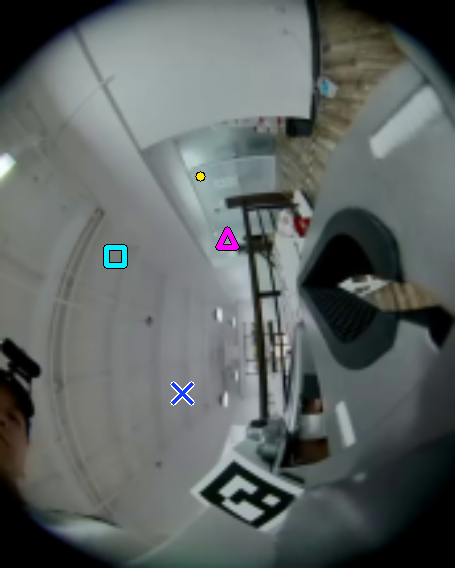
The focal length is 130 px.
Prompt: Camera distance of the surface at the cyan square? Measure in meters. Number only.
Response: 2.30

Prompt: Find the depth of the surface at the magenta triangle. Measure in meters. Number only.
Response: 5.06

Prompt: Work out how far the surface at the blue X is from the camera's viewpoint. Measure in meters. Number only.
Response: 3.45

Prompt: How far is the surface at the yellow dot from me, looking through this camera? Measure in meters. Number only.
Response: 3.10

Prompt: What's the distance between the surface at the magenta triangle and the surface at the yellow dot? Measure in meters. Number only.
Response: 2.42

